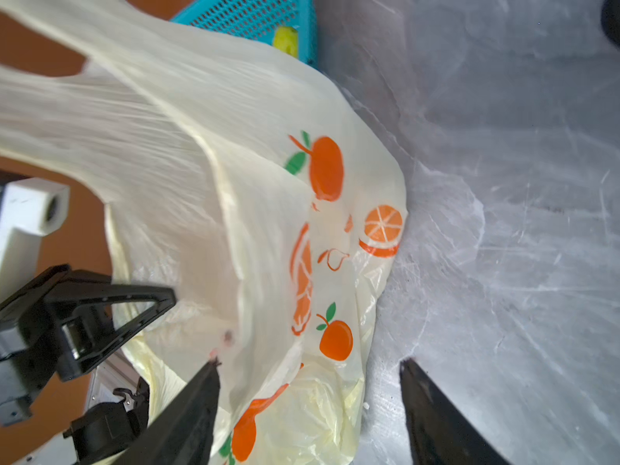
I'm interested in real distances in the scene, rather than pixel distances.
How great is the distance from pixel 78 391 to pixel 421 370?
903mm

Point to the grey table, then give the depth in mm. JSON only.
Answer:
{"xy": [549, 241], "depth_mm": 268}

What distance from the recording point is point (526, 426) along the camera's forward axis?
260 mm

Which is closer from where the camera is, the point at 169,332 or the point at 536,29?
the point at 169,332

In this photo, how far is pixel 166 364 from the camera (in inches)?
9.03

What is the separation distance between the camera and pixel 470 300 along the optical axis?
0.968 ft

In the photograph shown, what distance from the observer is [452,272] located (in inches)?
12.08

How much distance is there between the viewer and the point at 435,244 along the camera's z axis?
12.57 inches

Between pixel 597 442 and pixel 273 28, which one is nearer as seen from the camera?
pixel 597 442

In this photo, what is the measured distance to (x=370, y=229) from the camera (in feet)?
0.946

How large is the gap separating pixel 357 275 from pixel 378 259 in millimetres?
31

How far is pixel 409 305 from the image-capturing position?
32.5 centimetres

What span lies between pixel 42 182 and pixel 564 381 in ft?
1.524

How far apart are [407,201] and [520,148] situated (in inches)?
5.10

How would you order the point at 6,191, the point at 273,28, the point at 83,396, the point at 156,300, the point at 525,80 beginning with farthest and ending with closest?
the point at 83,396 → the point at 273,28 → the point at 525,80 → the point at 156,300 → the point at 6,191

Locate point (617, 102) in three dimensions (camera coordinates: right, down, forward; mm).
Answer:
(305, -120, 257)

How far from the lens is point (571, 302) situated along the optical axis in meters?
0.255

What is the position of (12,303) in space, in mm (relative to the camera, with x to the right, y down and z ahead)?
(-199, 44, 174)
